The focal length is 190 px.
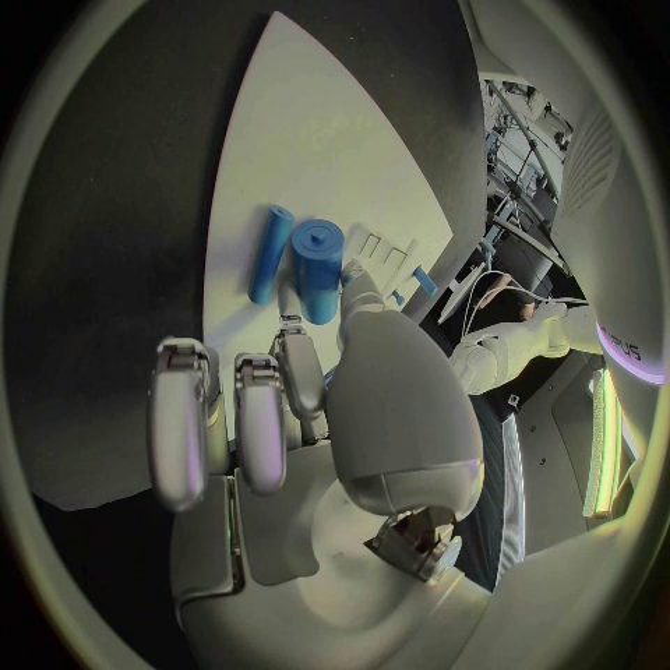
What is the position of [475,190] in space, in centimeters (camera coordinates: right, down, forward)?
(26.6, -21.0, 24.8)

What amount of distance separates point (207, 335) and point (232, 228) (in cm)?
6.8

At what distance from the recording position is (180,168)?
0.055 meters

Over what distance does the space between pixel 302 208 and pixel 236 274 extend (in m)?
0.052

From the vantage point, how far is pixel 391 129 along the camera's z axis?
10.0 cm

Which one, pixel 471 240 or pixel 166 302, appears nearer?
pixel 166 302

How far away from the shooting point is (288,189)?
0.093 m

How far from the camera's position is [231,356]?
15.3 centimetres

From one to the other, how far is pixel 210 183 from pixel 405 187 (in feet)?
0.521

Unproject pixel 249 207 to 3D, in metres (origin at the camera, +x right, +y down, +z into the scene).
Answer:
(-0.042, -0.053, 0.086)

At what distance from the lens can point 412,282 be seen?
312 millimetres

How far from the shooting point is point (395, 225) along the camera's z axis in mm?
177

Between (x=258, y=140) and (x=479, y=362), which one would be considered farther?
(x=479, y=362)

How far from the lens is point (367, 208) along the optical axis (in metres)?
0.140

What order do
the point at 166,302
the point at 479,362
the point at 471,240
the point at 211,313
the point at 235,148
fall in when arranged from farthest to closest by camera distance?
the point at 471,240 → the point at 479,362 → the point at 211,313 → the point at 166,302 → the point at 235,148

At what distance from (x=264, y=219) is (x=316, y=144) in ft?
0.147

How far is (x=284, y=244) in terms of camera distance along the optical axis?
99 millimetres

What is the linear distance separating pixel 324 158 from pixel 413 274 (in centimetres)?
23.0

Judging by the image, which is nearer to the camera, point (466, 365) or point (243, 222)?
point (243, 222)

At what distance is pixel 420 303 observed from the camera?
0.495 m

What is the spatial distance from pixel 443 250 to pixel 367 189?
28.2 centimetres

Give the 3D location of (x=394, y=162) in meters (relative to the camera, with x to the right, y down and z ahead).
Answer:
(0.051, -0.109, 0.122)

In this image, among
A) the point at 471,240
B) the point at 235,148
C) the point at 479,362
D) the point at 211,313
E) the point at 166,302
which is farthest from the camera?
the point at 471,240
